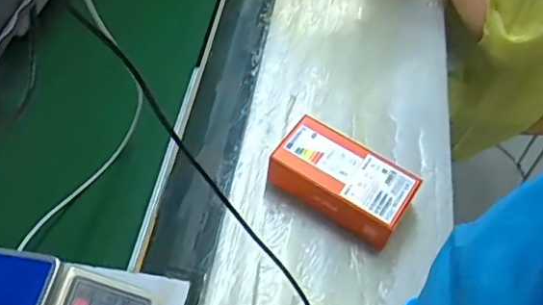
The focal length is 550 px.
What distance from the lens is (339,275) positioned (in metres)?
0.685

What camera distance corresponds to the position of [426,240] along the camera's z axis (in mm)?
727

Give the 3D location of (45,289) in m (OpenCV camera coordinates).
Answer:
(-0.221, 0.134, 0.538)

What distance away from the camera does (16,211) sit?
2.175 feet

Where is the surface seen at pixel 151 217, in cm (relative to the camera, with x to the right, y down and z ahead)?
(-15.7, 8.6, 71.9)

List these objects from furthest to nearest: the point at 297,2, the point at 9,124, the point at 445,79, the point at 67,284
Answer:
the point at 445,79 → the point at 297,2 → the point at 9,124 → the point at 67,284

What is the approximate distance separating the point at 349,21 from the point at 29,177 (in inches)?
23.81

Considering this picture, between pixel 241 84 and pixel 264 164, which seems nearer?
pixel 264 164

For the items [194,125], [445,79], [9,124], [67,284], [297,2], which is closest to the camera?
[67,284]

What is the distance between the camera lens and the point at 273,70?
89.0cm

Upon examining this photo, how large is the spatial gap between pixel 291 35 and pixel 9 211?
1.730 feet

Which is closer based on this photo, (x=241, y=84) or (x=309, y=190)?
(x=309, y=190)

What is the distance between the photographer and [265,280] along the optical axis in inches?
26.10

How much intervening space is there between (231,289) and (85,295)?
0.175 m

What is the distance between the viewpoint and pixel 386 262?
702mm

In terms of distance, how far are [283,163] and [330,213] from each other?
0.089 metres

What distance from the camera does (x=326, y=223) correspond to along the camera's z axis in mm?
720

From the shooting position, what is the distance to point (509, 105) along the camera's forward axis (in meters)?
1.055

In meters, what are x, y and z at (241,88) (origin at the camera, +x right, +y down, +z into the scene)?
(-0.047, -0.100, 0.853)

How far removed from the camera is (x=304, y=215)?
72.7 cm

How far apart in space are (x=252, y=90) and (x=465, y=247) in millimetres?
522

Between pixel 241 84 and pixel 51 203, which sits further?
pixel 241 84

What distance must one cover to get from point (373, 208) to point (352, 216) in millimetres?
27
